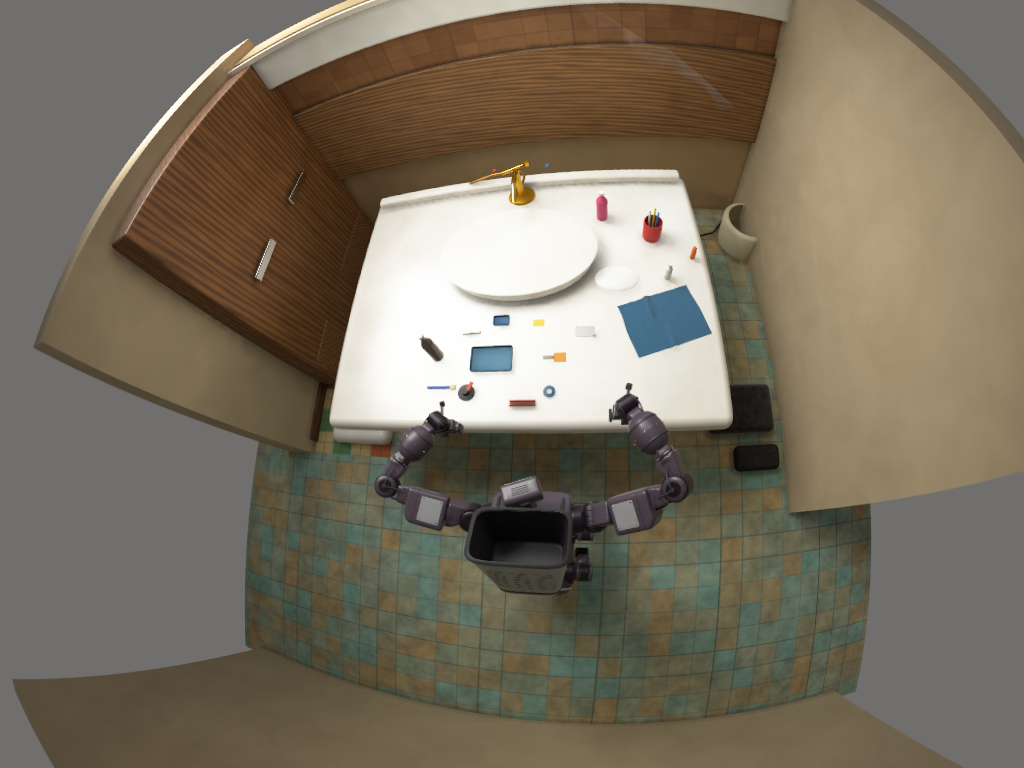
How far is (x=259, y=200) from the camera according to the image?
207.4 cm

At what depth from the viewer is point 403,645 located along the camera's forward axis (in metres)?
2.379

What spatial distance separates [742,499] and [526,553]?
1750 mm

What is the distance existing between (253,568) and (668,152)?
4.980m

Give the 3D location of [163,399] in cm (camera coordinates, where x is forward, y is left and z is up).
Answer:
(164.0, 197.7, -8.8)

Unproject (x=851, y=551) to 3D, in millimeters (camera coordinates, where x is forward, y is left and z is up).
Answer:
(1950, -2465, -1216)

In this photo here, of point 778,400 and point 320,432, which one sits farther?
point 320,432

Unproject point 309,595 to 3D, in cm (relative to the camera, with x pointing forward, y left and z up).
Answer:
(262.1, 164.7, -172.0)

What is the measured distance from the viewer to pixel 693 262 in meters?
2.008

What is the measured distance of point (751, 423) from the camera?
2353mm

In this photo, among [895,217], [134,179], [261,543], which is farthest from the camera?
[261,543]

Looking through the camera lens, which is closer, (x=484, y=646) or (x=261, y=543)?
(x=484, y=646)

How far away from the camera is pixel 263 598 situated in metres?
2.672

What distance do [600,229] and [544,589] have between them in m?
1.928

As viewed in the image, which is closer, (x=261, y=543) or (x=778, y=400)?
(x=778, y=400)

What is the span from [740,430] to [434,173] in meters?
3.087

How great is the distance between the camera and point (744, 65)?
5.452ft

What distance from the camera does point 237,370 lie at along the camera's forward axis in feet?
7.295

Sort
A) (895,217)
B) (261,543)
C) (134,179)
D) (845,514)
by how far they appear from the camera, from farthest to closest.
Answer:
(261,543) → (845,514) → (134,179) → (895,217)

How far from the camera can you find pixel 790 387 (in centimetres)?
224.6

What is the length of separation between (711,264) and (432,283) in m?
2.251

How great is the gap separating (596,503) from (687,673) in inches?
69.41

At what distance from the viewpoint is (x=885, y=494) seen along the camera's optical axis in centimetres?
118.3
